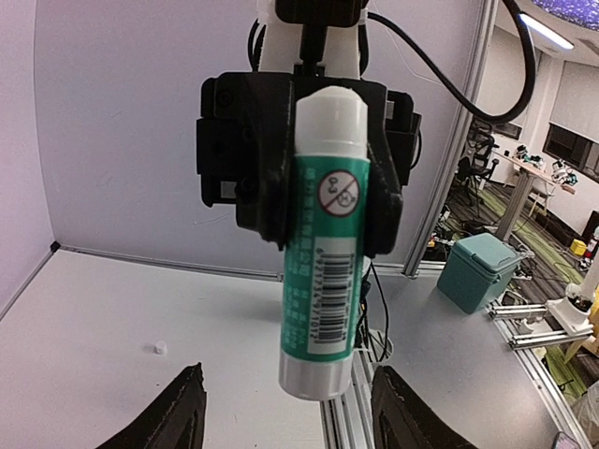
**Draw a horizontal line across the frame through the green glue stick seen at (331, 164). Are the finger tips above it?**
No.

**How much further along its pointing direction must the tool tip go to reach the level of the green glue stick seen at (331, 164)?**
Around 5mm forward.

